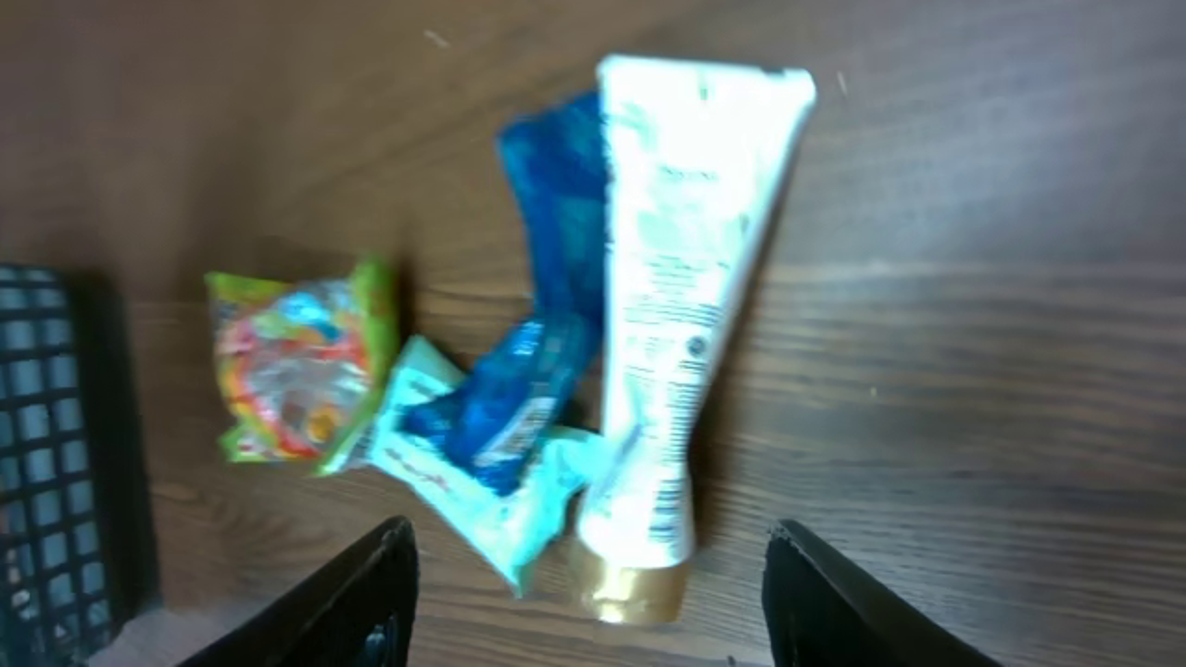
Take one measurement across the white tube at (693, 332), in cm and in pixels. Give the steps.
Physical size ~ 20.8 cm
Endpoints: (679, 606), (708, 64)
Apparent size = sqrt((708 - 679)**2 + (606 - 64)**2) = 543 px
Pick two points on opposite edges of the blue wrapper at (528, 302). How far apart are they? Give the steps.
Physical size ~ 16.8 cm
Endpoints: (469, 472), (599, 100)
Apparent size = sqrt((599 - 469)**2 + (472 - 100)**2) = 394 px
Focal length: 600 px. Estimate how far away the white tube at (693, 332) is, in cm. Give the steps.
Distance from the camera = focal length * physical size / apparent size = 600 * 20.8 / 543 = 23.0 cm
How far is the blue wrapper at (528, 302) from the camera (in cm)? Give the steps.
Distance from the camera = focal length * physical size / apparent size = 600 * 16.8 / 394 = 25.6 cm
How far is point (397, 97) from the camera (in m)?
0.329
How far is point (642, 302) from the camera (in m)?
0.215
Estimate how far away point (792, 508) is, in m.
0.243
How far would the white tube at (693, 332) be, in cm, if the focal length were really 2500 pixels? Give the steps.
Distance from the camera = focal length * physical size / apparent size = 2500 * 20.8 / 543 = 95.8 cm
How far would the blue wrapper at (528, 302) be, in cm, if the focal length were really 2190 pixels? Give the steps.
Distance from the camera = focal length * physical size / apparent size = 2190 * 16.8 / 394 = 93.4 cm
